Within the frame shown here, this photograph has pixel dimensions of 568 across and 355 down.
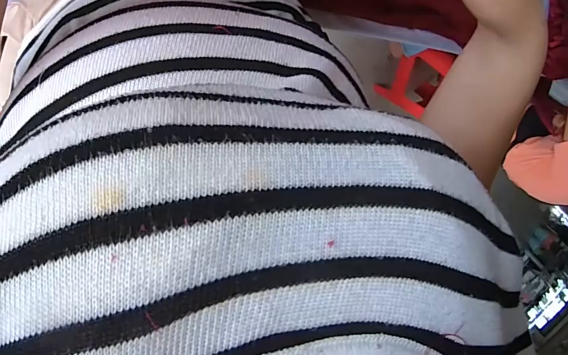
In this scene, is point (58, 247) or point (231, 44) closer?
point (58, 247)

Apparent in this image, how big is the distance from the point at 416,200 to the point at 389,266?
25 mm

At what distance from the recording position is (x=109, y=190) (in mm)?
104

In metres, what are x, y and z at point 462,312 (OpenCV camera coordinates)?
(0.073, 0.054, 0.149)

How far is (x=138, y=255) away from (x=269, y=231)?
0.123 ft

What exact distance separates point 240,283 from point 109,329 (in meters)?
0.038

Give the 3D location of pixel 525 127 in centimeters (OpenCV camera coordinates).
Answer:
(109.3, -17.6, 161.5)

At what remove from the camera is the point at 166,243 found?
0.344 ft

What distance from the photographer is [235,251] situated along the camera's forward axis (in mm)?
114

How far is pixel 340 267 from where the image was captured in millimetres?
130

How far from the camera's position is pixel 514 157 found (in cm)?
143.0

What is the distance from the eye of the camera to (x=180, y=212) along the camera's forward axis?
0.354 ft

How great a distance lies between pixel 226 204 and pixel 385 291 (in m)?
0.065

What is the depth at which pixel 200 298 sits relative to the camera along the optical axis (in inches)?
4.27

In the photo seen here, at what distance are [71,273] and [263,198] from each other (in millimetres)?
57

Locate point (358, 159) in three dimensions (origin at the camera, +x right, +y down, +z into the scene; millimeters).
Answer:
(25, -6, 140)

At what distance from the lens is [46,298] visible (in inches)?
3.64

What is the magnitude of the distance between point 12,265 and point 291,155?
0.089 m

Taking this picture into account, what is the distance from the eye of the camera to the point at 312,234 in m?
0.126
